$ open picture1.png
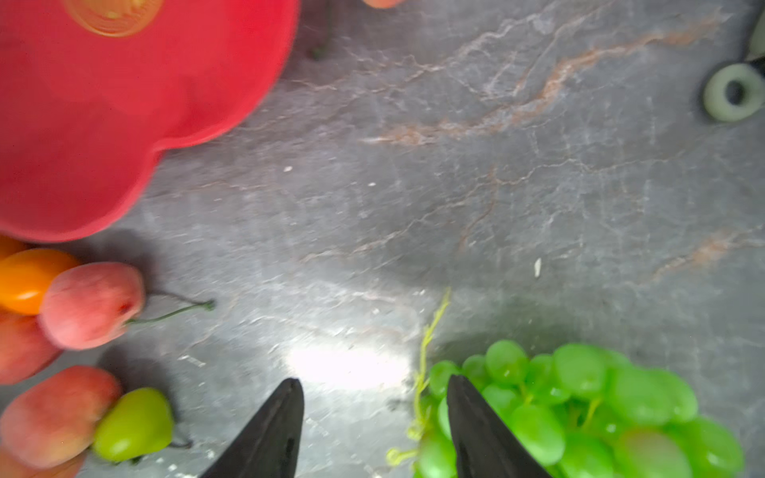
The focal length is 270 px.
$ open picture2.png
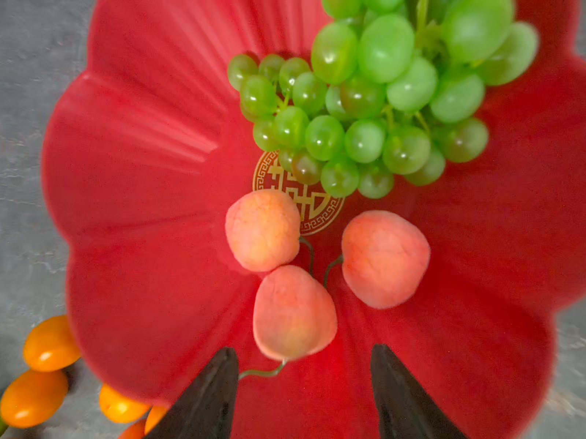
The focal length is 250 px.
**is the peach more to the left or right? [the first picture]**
Left

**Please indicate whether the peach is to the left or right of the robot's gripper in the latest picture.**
Right

